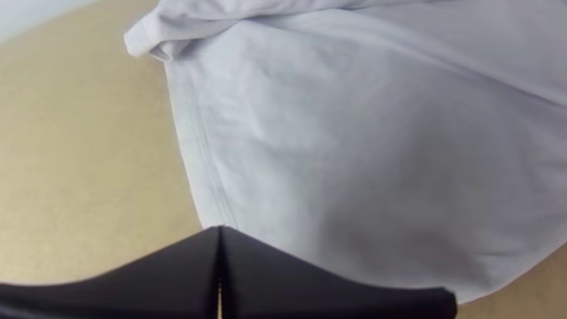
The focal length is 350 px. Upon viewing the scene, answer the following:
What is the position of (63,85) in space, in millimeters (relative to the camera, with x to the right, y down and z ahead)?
(-201, -69, 270)

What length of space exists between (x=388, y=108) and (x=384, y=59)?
0.181 ft

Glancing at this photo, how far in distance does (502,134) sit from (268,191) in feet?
0.54

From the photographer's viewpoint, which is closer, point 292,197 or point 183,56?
point 292,197

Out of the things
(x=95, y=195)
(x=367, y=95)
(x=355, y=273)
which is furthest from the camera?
(x=367, y=95)

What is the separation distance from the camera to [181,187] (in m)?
0.20

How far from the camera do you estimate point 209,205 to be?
0.613 feet

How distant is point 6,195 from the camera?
0.19m

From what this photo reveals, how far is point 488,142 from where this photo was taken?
202 millimetres

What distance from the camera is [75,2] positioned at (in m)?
0.45

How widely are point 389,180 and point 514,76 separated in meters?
0.17

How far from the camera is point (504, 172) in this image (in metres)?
0.19

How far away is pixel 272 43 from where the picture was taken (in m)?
0.27

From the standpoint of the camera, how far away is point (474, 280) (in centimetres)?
15.0

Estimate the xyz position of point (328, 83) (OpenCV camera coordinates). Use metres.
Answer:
(0.033, -0.054, 0.244)

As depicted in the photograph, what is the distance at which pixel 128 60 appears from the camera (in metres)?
0.28

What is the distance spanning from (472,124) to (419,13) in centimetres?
15.0

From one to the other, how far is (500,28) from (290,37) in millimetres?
224

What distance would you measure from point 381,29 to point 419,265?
19.8 cm

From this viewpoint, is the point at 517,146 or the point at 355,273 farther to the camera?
the point at 517,146

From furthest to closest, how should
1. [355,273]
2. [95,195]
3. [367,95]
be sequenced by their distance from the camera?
[367,95], [95,195], [355,273]

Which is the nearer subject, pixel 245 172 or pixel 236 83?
pixel 245 172

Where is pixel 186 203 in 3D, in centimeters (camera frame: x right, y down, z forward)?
(-5.4, 2.5, 18.9)
